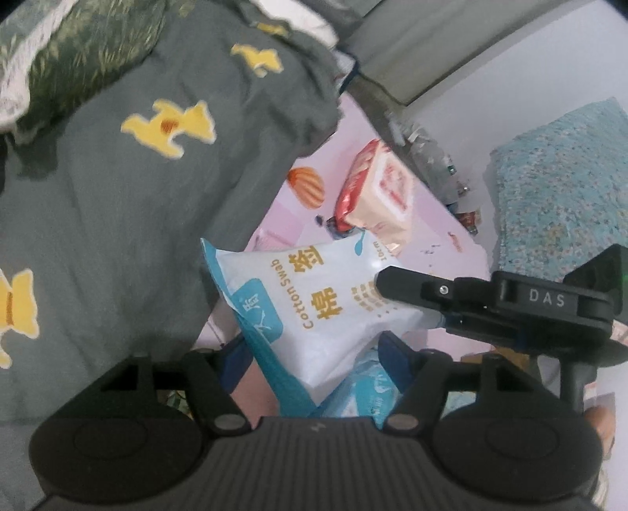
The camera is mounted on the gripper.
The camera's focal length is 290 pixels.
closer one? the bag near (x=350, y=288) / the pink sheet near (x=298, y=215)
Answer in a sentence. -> The bag is nearer the lens.
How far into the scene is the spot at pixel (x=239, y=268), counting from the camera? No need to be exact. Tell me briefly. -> Looks like 155 millimeters.
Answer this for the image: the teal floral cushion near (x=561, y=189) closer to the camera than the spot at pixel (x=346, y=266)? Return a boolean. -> False
